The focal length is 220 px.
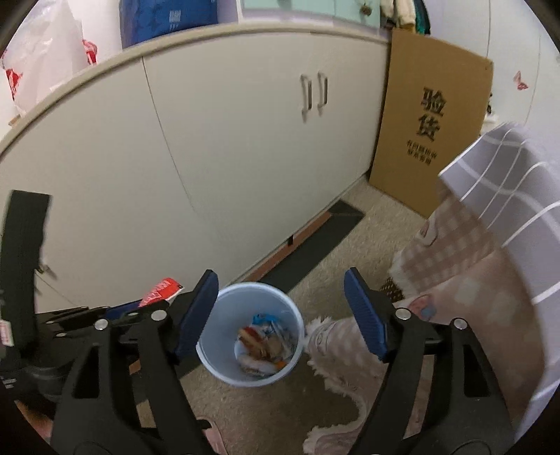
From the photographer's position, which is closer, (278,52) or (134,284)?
(278,52)

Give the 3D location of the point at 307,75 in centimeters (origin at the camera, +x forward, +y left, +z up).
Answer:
(44.7, -6.6, 35.1)

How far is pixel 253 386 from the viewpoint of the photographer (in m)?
0.32

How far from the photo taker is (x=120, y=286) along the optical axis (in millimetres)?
368

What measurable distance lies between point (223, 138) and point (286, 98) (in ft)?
0.59

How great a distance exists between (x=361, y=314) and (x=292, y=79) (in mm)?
497

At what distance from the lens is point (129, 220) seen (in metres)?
0.33

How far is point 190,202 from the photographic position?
1.373 ft

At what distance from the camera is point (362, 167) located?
3.295ft

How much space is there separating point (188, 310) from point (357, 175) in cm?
104.8

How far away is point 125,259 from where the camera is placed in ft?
1.16

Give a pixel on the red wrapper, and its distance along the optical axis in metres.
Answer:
[161, 291], 0.174 metres

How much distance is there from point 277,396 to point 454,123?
44.97 inches

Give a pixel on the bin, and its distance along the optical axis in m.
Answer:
(224, 364), 0.441 m

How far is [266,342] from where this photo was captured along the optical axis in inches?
22.38

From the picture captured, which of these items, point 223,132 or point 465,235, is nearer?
point 465,235

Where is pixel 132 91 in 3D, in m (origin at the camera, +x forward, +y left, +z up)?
(0.221, 0.220, 0.187)

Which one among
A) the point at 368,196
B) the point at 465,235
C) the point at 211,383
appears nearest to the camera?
the point at 465,235

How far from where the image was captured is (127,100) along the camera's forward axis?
0.23 metres
